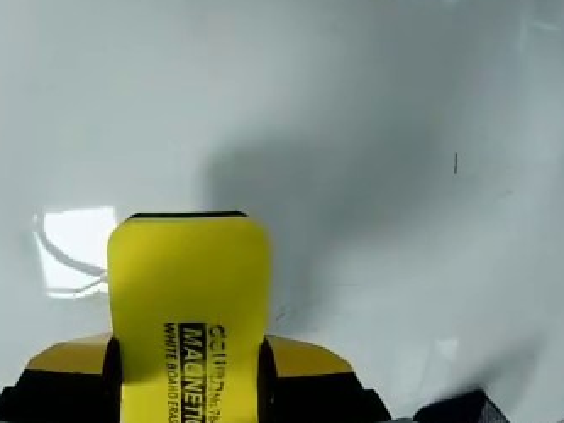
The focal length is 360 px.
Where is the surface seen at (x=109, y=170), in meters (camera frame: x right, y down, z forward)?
(-0.087, -0.021, 0.164)

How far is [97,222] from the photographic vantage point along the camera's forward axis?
0.168 meters

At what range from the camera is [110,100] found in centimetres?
15.8

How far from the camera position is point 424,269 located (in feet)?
0.664

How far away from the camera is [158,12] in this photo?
153 millimetres

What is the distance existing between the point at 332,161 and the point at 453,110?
83mm

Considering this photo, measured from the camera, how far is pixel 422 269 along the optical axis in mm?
202

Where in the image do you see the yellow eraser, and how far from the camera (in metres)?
(185, 280), 0.094 metres

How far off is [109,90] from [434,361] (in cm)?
26.4

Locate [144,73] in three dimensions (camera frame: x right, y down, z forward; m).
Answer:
(-0.066, -0.069, 0.158)

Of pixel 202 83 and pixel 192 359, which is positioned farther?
pixel 202 83

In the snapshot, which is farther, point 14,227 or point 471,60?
point 471,60

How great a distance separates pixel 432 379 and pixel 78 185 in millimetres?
265

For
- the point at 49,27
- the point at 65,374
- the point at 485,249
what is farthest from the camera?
the point at 485,249

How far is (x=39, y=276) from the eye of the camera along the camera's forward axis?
0.553ft

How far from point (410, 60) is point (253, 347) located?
165 millimetres

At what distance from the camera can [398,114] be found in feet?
0.597

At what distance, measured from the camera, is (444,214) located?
19.8cm
